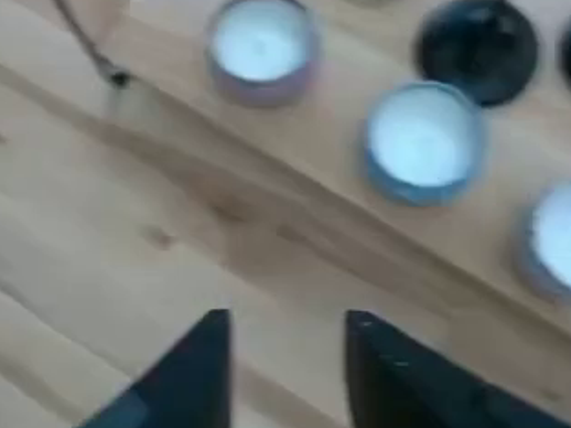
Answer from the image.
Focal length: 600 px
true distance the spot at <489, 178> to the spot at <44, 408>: 29.9cm
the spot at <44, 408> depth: 35.5cm
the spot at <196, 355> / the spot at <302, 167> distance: 26.8cm
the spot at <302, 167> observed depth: 34.6cm
